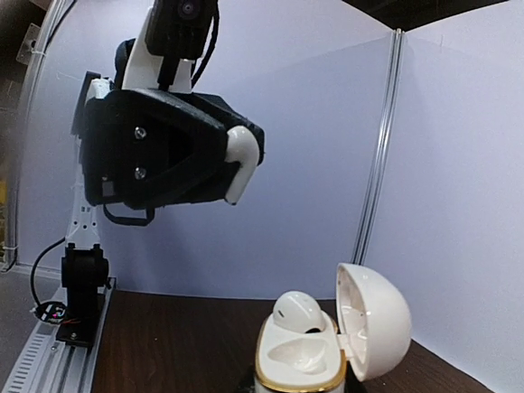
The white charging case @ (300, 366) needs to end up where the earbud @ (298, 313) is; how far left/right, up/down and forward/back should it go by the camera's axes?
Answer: Left by 0.0 inches, up by 0.3 inches and forward by 0.8 inches.
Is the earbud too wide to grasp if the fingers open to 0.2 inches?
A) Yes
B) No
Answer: A)
